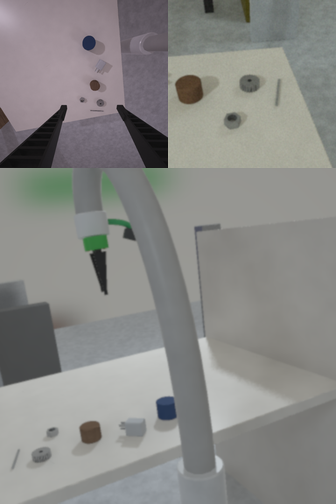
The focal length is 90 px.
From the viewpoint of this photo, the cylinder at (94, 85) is 17.0 inches away.
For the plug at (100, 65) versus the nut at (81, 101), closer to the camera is the plug.
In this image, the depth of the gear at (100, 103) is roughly 19.3 inches.
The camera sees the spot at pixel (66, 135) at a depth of 55.8 inches.
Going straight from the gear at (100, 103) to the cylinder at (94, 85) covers 4.7 inches.
